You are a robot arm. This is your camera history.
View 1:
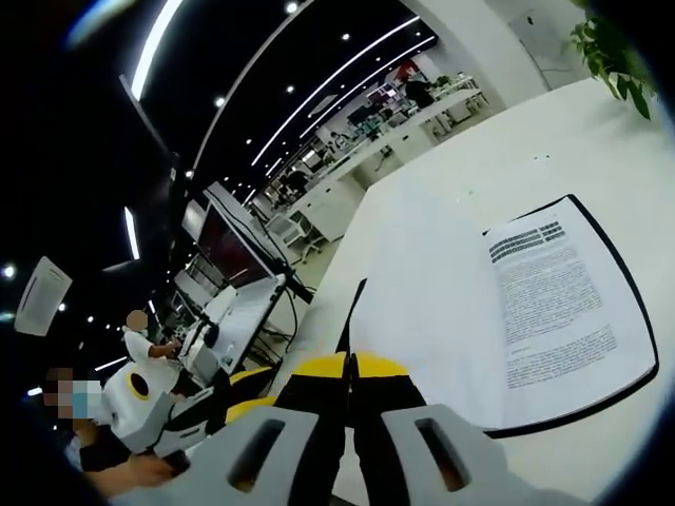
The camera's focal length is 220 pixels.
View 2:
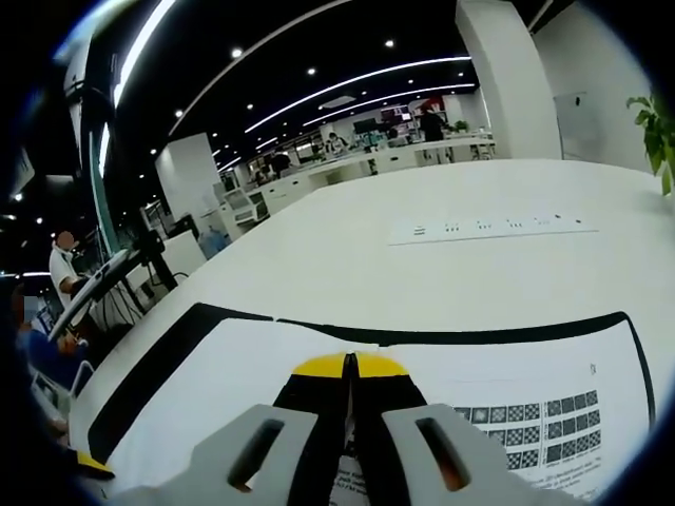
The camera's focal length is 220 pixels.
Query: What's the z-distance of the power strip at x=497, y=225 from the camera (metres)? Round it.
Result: Approx. 0.2 m
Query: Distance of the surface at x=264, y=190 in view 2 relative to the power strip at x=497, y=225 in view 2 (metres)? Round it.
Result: Approx. 2.8 m
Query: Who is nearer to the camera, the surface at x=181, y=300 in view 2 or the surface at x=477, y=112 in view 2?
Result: The surface at x=181, y=300 in view 2
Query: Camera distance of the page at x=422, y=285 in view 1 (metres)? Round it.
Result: Approx. 0.4 m
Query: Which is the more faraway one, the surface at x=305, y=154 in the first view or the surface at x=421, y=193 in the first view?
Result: The surface at x=305, y=154 in the first view
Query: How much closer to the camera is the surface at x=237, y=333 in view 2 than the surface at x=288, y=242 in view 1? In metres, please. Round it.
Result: 3.2 m
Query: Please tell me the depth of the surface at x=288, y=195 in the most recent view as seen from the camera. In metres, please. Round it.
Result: Approx. 2.4 m
